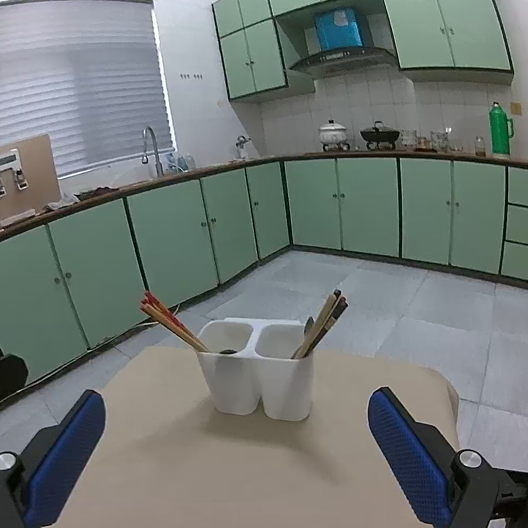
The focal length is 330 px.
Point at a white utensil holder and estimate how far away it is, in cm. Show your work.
Location: (261, 368)
Edge pixels: (200, 365), (313, 372)
Span in pixels = sqrt((313 - 200)^2 + (372 - 365)^2) = 113 px
True span ≈ 14.3 cm
Distance = focal length * true span / span in pixels = 330 * 14.3 / 113 = 41.8 cm
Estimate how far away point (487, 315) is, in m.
1.36
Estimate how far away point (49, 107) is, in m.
1.57
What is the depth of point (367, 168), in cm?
197.6
